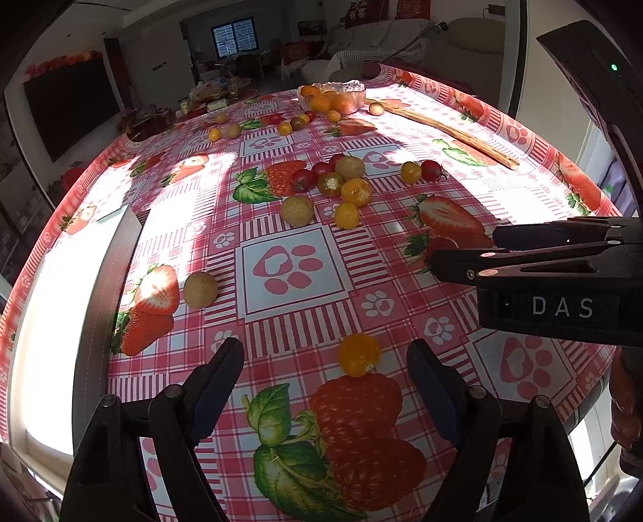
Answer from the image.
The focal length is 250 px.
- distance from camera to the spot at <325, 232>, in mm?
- 189 millimetres
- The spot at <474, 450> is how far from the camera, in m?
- 0.043 metres
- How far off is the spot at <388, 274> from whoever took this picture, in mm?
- 160 millimetres
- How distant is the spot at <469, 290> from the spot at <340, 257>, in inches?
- 3.6 inches
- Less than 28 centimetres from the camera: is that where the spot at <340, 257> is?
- Yes
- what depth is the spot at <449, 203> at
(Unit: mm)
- 198 millimetres
